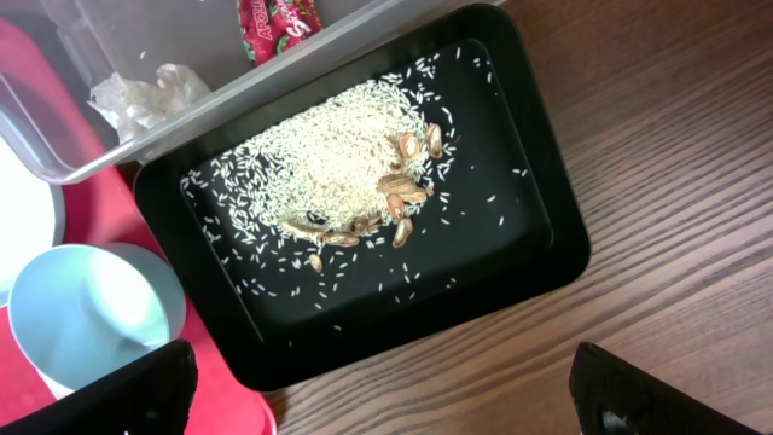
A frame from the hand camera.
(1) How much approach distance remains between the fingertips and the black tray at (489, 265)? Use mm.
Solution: The black tray at (489, 265) is 185 millimetres ahead.
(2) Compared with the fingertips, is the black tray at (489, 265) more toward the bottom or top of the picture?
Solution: The black tray at (489, 265) is nearer the top of the picture than the fingertips.
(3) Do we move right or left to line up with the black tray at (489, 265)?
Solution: My answer: right.
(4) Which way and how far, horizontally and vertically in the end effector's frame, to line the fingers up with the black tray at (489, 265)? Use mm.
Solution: It's 80 millimetres right and 86 millimetres down.
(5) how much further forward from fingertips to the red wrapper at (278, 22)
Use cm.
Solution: Around 21.7 centimetres to go.
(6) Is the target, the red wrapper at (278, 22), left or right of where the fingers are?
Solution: That's left.
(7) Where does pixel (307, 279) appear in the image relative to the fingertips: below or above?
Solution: Pixel (307, 279) appears above the fingertips in the image.
